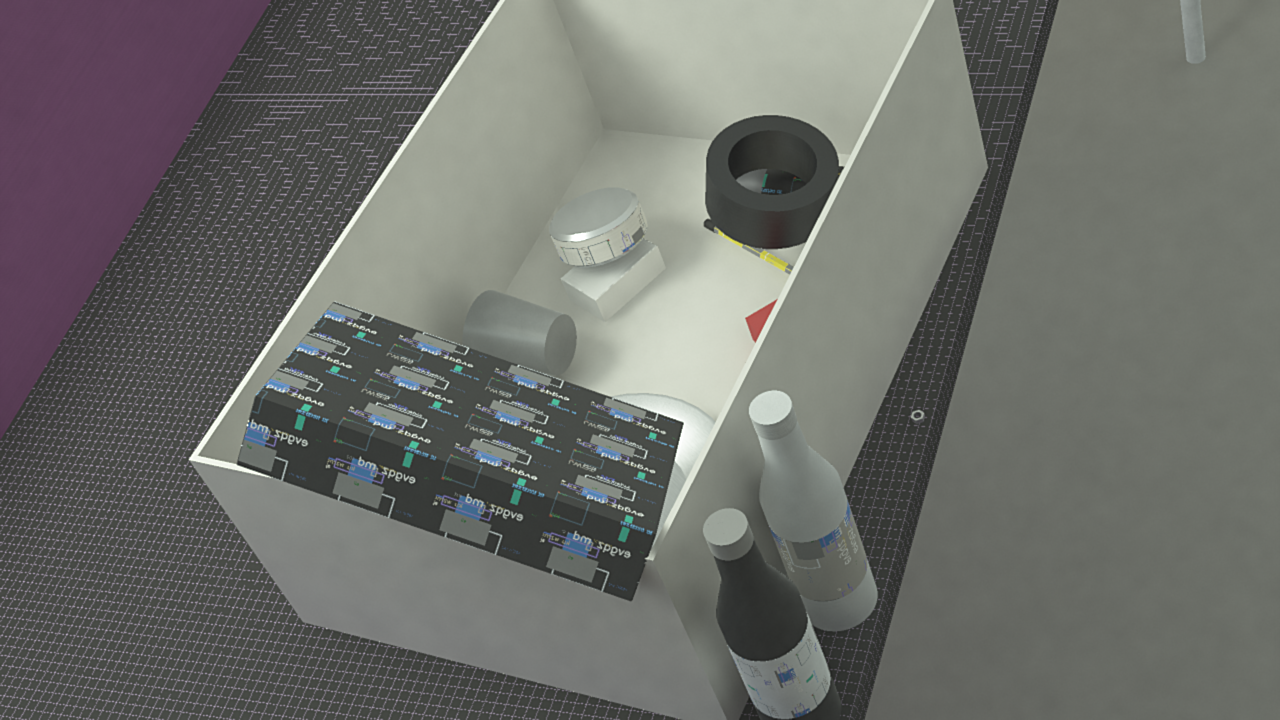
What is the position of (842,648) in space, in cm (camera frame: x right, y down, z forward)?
(15.2, 21.6, 151.3)

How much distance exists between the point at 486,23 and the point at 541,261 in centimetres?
23.3

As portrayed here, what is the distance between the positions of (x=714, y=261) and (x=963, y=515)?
0.885m

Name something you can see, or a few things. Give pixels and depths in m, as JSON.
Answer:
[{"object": "bottle", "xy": [811, 520], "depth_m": 1.425}]

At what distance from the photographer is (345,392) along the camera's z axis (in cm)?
137.9

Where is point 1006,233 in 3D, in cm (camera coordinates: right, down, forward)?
(52.5, -18.1, 288.7)

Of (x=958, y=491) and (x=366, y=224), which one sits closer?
(x=366, y=224)

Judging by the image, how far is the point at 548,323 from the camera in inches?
68.16

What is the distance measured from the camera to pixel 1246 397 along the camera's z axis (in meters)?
2.581

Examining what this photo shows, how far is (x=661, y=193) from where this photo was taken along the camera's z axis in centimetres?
190.1

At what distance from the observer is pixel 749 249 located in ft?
5.934

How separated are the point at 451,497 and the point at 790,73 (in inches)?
25.36

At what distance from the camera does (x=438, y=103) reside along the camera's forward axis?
1.732 meters

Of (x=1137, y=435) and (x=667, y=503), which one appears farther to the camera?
(x=1137, y=435)

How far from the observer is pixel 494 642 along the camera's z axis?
5.071 ft

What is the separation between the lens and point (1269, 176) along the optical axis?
2820mm

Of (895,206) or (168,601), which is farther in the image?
(168,601)

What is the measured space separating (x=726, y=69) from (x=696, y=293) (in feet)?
0.699
